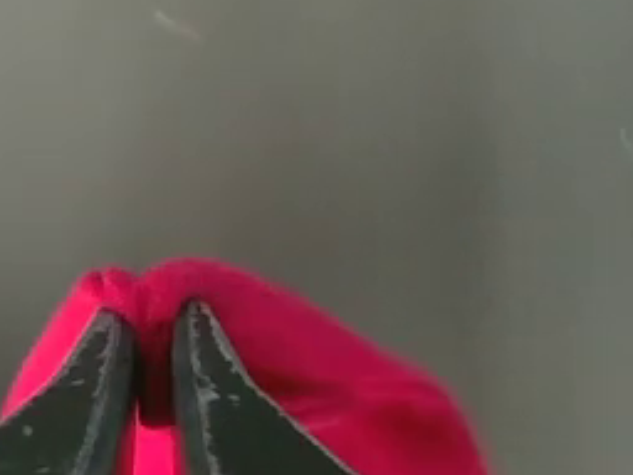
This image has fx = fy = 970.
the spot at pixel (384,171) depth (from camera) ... 14.4 inches
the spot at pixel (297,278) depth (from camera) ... 15.2 inches
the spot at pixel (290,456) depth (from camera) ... 3.5 inches
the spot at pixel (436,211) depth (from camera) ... 14.2 inches
